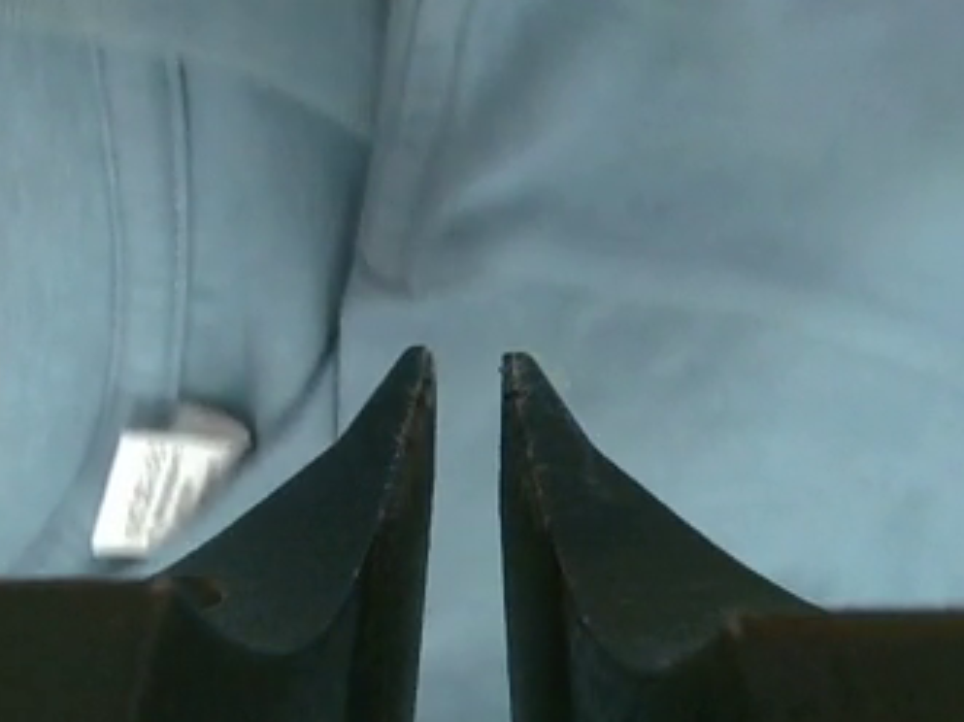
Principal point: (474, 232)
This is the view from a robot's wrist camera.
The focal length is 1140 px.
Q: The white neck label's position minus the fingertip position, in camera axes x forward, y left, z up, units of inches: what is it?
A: (1.1, 1.9, -0.7)
